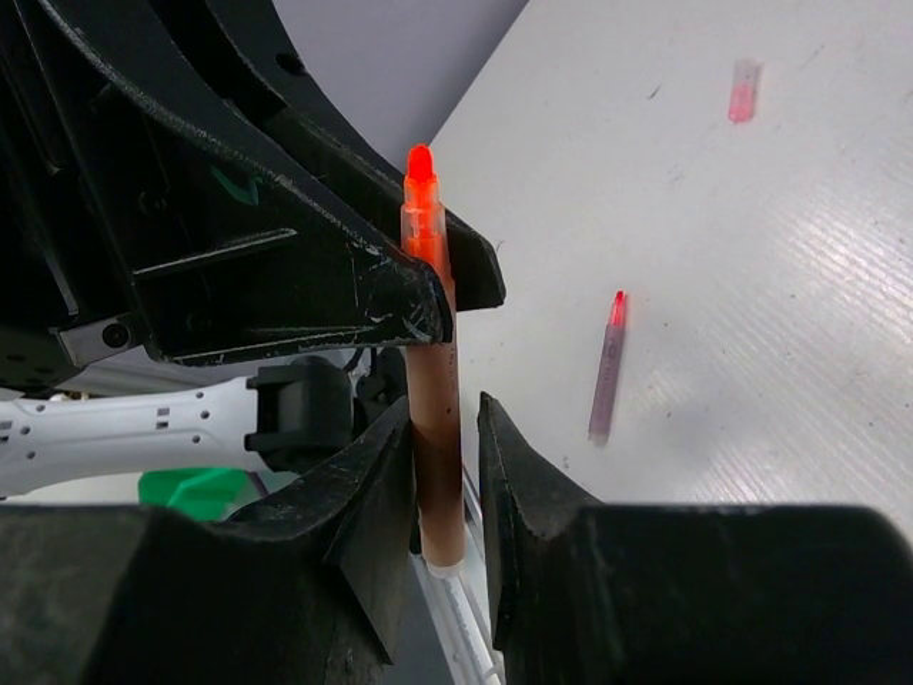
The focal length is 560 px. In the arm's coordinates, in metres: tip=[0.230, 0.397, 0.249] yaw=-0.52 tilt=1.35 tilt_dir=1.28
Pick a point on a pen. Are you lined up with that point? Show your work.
Pen: pixel (609, 363)
Going straight down, the gripper lands at: (771, 487)
Gap right in the picture ≈ -0.086 m
Gap up in the picture ≈ 0.090 m
Picture right, in the arm's axes = (cos(yaw), sin(yaw)) = (cos(-0.52), sin(-0.52)) = (0.868, -0.497)
Picture up, in the arm's axes = (-sin(yaw), cos(yaw)) = (0.497, 0.868)
Move = gap right · picture right + gap up · picture up = -0.086 · (0.868, -0.497) + 0.090 · (0.497, 0.868) = (-0.030, 0.121) m
Target = tip + move = (0.230, 0.397) + (-0.030, 0.121) = (0.200, 0.518) m
Length of the move = √((-0.030)² + 0.121²) = 0.125 m
Lined up (within 0.02 m)? 0.125 ≥ 0.02, so no
